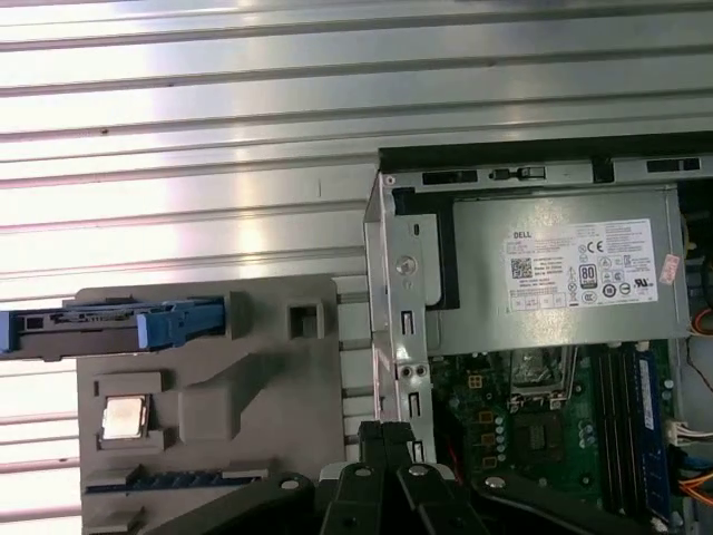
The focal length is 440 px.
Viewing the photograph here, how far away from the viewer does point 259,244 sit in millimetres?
380

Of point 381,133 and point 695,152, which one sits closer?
point 695,152

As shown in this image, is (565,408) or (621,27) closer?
(565,408)

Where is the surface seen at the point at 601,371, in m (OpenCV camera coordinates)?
(0.201, 0.081, 0.357)

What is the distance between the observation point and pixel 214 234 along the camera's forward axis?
0.38 meters

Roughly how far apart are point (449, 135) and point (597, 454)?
29.4 centimetres

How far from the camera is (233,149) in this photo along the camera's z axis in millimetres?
383

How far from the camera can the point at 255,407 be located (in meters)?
0.37

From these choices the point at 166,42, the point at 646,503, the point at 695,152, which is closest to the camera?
the point at 695,152

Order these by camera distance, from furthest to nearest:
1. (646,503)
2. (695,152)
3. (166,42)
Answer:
(166,42) → (646,503) → (695,152)

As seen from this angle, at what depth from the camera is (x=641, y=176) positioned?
216 mm

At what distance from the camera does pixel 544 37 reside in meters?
0.39

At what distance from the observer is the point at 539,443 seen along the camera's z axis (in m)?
0.36

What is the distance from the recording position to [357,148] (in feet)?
1.26

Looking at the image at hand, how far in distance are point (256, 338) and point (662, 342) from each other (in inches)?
13.33

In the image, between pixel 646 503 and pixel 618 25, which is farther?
pixel 618 25

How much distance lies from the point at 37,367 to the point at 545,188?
1.357 feet

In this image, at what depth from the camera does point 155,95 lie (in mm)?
384

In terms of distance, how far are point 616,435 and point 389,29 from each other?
394 mm

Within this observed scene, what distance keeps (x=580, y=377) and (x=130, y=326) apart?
335mm

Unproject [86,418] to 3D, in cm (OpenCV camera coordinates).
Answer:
(-22.1, 12.1, 36.2)

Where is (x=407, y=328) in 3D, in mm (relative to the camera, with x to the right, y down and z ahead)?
(25, 26, 207)

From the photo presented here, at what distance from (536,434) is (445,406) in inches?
3.10
